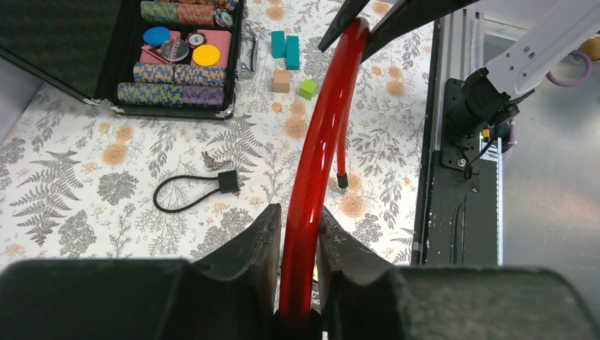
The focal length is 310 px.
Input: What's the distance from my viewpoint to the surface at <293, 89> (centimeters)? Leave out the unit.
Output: 58.8
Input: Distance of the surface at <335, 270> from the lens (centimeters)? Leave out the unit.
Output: 7.3
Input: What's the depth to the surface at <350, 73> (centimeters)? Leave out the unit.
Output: 12.9
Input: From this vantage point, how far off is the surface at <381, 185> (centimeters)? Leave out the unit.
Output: 53.4
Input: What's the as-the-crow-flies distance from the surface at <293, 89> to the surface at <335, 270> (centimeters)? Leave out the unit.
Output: 54.7
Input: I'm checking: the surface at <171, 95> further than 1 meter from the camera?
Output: no
